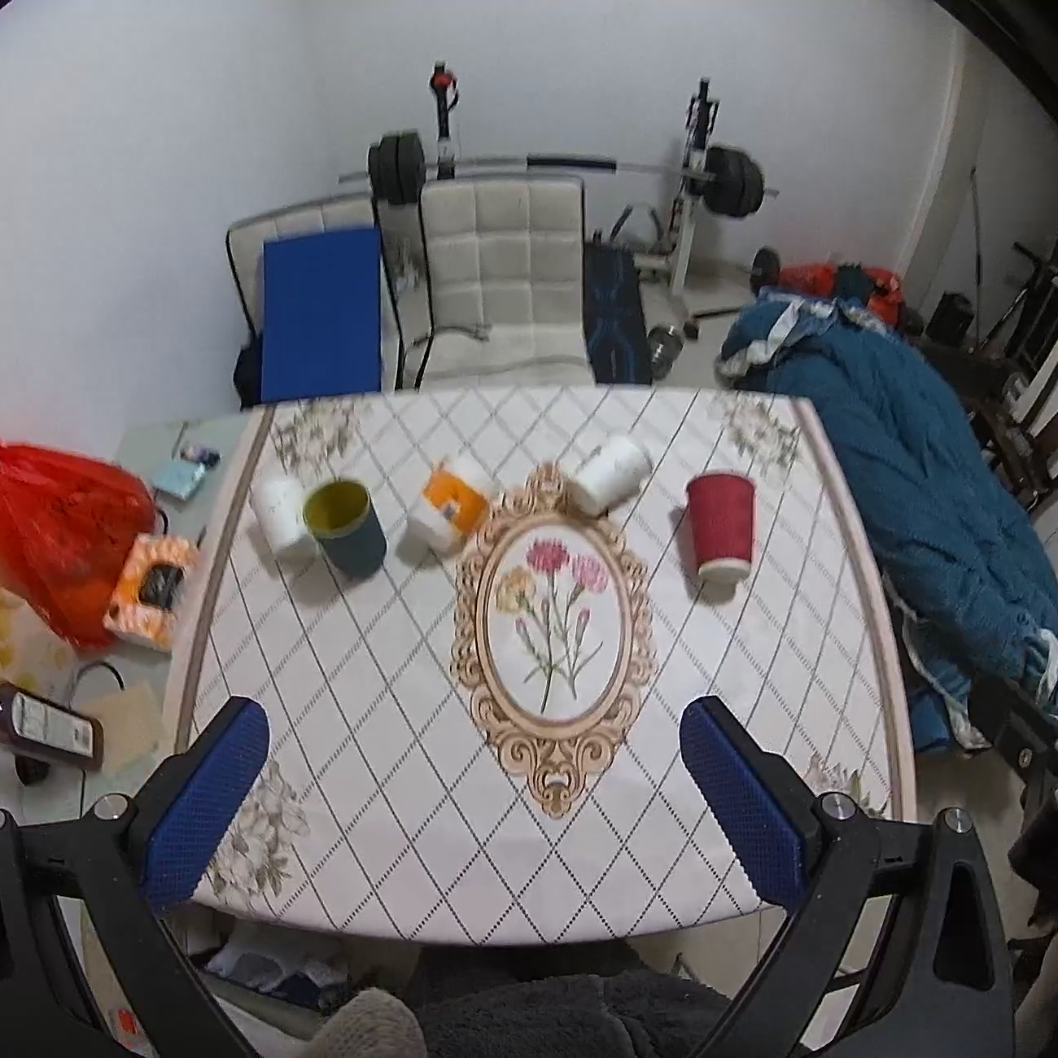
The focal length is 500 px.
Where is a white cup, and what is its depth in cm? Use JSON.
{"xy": [609, 474], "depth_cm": 53.5}
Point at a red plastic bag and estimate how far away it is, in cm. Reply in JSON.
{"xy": [47, 522], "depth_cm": 44.2}
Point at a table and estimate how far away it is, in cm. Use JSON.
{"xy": [389, 774], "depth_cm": 44.8}
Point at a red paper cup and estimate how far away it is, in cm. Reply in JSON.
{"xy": [721, 527], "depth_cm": 48.4}
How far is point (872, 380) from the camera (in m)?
1.140
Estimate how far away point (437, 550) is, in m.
0.564
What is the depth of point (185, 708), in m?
0.488
